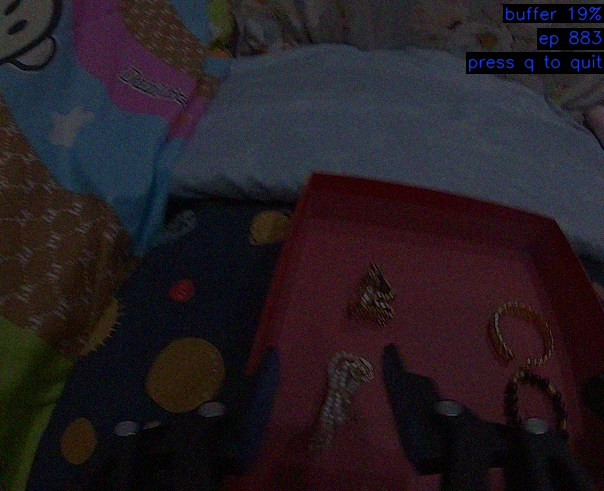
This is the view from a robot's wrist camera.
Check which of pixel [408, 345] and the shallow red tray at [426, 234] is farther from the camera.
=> the shallow red tray at [426, 234]
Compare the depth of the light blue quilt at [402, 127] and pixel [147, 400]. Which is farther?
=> the light blue quilt at [402, 127]
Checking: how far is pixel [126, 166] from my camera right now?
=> 25.2cm
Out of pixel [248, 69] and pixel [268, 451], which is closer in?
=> pixel [268, 451]
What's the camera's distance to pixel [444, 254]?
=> 24.3cm
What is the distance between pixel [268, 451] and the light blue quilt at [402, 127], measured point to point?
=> 39.1cm
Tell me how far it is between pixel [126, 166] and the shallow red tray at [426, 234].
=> 29.5cm
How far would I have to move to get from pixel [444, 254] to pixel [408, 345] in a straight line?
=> 10.1cm
